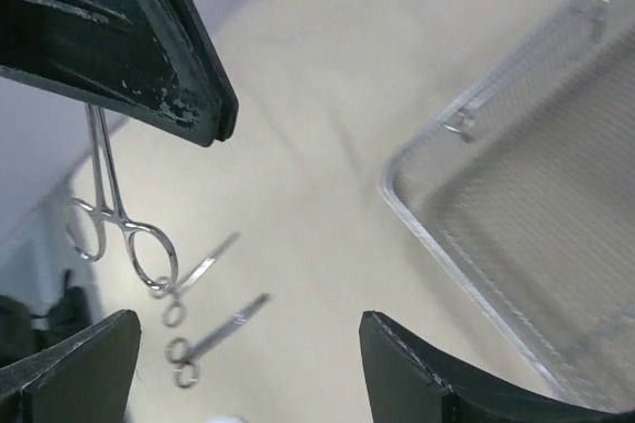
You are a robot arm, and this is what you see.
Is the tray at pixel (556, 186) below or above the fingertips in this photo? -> The tray at pixel (556, 186) appears above the fingertips in the photo.
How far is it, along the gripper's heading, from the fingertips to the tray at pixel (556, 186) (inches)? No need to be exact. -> Close to 7 in.
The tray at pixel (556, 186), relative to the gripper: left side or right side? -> Hmm, right.
